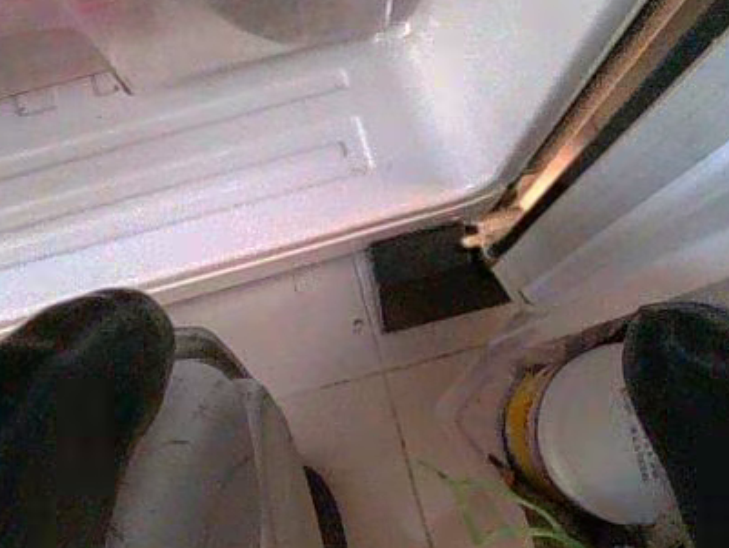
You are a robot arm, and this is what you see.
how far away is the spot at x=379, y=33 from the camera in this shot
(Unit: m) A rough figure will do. Looks like 0.43 metres.
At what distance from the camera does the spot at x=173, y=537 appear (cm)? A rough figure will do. Looks like 9 centimetres.
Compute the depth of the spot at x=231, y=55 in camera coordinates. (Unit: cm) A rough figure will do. Depth: 43 centimetres.
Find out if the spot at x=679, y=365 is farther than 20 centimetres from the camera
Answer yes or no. no
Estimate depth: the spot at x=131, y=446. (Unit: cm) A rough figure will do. It's about 9 centimetres away.
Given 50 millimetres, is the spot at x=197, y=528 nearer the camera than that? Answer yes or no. no
